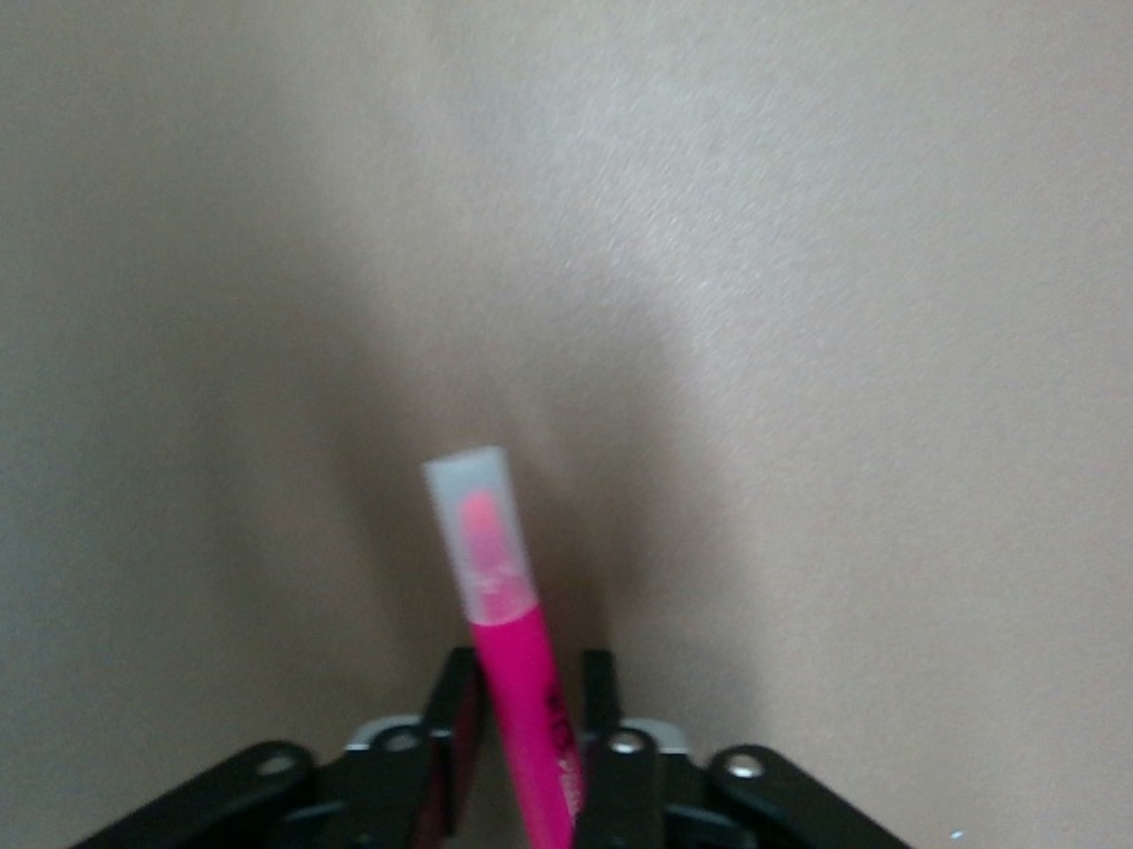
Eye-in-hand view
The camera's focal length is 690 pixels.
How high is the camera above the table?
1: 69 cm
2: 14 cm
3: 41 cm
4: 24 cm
2
